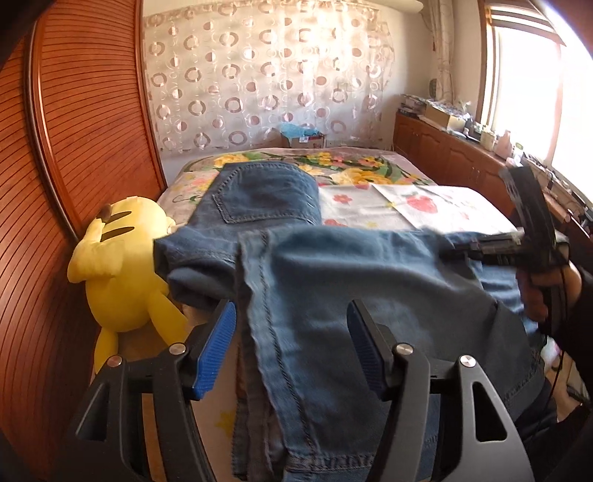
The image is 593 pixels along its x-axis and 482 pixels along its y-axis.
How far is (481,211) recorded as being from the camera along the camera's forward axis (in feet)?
1.27

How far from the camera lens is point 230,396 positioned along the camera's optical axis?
0.16 m

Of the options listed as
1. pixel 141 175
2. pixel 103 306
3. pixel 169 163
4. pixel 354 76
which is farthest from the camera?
pixel 169 163

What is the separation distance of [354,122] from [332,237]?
2.05 meters

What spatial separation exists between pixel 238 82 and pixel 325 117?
819 millimetres

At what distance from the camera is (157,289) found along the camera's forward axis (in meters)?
0.39

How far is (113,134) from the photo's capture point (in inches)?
22.79

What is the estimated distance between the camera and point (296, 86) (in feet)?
5.22

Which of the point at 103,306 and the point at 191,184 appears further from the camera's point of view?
the point at 191,184

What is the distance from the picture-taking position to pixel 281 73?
1.49 meters

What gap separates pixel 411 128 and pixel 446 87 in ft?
1.88

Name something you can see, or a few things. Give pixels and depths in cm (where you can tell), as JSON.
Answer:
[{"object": "wooden headboard", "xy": [74, 148]}, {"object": "yellow plush toy", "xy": [122, 260], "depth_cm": 34.4}]

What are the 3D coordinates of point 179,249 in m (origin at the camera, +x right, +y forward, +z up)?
(-0.107, 0.203, -0.002)

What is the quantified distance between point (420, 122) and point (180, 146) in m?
2.13

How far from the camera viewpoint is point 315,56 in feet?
4.61

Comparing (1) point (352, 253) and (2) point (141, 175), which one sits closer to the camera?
(1) point (352, 253)

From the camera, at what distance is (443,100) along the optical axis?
1.37 m

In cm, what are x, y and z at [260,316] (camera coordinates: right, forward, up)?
(-1.8, 13.6, -4.2)
